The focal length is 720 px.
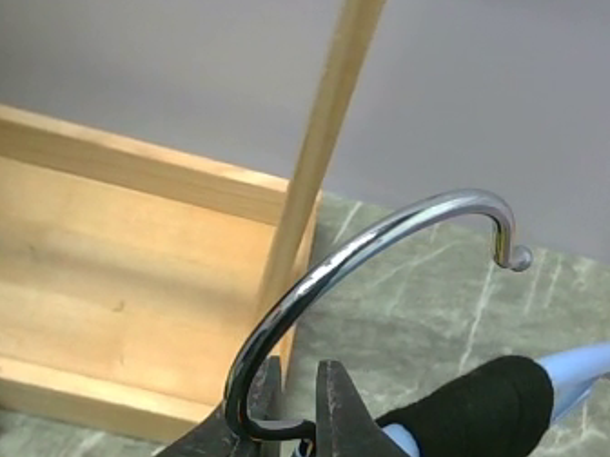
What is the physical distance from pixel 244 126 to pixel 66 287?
0.694 ft

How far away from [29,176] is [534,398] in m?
0.55

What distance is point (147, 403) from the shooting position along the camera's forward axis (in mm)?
475

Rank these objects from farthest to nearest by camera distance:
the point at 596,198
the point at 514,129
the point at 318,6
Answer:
the point at 596,198 → the point at 514,129 → the point at 318,6

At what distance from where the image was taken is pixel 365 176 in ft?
2.24

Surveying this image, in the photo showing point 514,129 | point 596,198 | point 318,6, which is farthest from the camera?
point 596,198

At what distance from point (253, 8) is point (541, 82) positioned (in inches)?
9.33

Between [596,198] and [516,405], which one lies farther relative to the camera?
[596,198]

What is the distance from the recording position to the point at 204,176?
0.62m

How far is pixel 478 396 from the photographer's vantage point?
6.81 inches

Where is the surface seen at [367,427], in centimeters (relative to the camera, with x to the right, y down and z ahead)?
(0.9, 2.9, 10.1)

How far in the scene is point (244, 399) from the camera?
0.11m

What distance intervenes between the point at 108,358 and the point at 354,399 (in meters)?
0.46

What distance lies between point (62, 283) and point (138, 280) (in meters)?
0.06

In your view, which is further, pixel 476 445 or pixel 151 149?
pixel 151 149

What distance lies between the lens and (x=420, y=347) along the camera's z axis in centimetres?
61.2

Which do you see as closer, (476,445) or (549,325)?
(476,445)

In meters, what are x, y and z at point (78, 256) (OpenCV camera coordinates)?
(-0.186, 0.024, 0.591)

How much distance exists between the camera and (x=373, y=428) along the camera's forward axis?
0.10m

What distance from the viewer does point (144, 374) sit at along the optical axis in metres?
0.54

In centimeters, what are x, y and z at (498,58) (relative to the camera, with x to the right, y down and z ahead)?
(15.3, -13.3, 57.1)

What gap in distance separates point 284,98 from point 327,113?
233 millimetres

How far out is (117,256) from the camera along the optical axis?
598 millimetres
